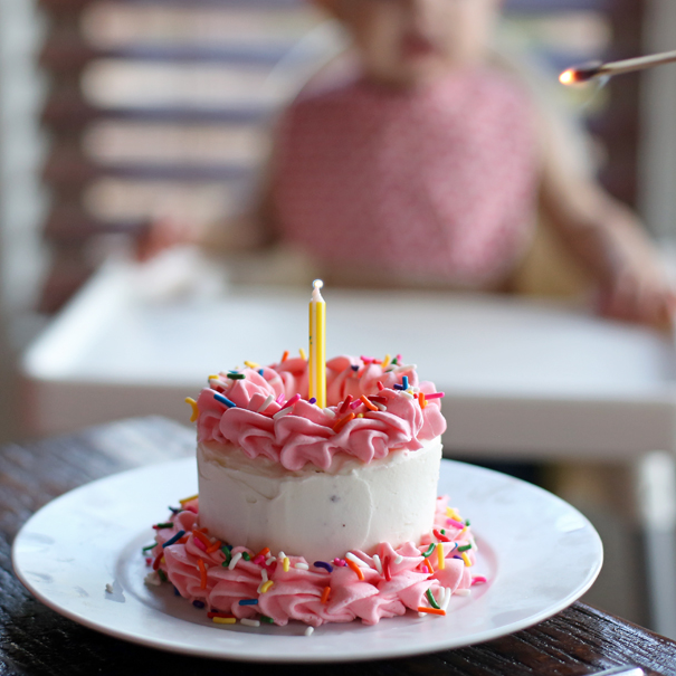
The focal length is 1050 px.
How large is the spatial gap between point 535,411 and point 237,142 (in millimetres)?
1295

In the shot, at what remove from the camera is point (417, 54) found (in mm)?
1520

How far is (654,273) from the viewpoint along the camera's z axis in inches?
56.7

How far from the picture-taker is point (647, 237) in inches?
77.3

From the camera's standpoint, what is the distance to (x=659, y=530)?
133cm

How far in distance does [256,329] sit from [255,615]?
2.74 feet

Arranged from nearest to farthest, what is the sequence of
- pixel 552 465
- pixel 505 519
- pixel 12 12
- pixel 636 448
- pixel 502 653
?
pixel 502 653, pixel 505 519, pixel 636 448, pixel 552 465, pixel 12 12

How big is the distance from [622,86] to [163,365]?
1.22 meters

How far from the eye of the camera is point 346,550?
22.6 inches

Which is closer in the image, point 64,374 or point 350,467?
point 350,467

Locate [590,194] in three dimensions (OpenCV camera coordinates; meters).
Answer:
(0.40, -0.22, 1.65)

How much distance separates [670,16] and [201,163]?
0.95 metres

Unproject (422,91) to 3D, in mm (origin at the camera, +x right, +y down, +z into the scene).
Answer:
(128, -371, 1583)

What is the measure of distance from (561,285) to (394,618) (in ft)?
3.88

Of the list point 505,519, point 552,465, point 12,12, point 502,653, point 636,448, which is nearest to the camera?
point 502,653

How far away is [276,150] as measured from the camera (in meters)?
1.72

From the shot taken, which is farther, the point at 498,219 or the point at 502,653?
the point at 498,219

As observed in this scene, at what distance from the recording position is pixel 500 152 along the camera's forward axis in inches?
63.3

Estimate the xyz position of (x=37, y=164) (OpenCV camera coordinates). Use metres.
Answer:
(-0.64, -0.37, 2.23)

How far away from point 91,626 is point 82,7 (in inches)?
73.2

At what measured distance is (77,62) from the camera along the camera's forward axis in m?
2.15

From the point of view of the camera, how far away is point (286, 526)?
0.57 meters
